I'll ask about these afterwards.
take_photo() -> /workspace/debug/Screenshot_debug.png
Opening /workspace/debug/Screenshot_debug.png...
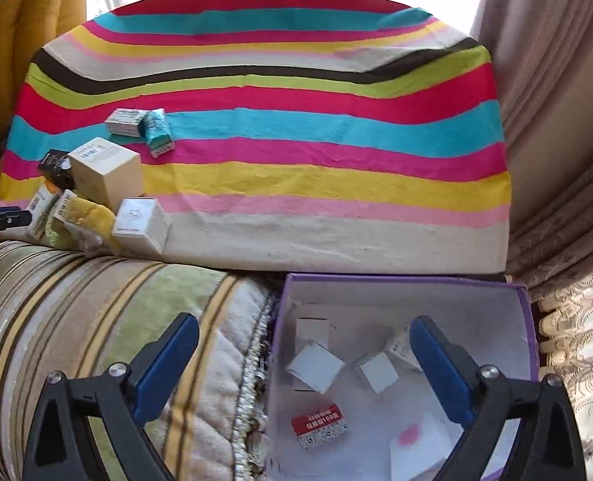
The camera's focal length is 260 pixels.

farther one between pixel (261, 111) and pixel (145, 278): Pixel (261, 111).
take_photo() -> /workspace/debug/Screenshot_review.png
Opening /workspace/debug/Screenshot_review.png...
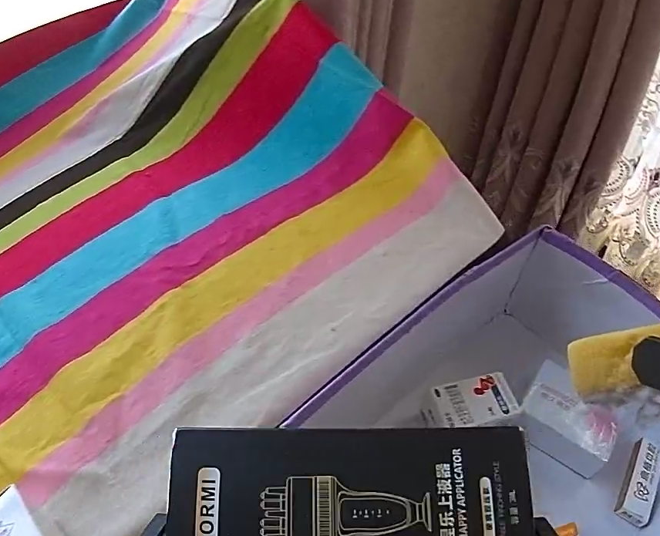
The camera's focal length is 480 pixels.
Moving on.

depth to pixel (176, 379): 26.1 cm.
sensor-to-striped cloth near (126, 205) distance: 39.1 cm.
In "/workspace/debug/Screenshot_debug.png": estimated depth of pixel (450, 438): 24.3 cm.
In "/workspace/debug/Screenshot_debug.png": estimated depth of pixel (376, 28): 43.1 cm.
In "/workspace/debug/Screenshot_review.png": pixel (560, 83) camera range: 81.2 cm.
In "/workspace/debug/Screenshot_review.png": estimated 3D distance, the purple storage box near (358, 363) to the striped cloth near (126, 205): 25.6 cm.
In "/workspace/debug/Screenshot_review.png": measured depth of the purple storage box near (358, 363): 26.8 cm.
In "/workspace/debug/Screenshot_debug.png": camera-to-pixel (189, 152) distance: 29.0 cm.
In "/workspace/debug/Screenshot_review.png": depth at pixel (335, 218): 38.0 cm.
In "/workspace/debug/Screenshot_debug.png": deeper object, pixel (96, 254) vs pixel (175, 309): Pixel (96, 254).
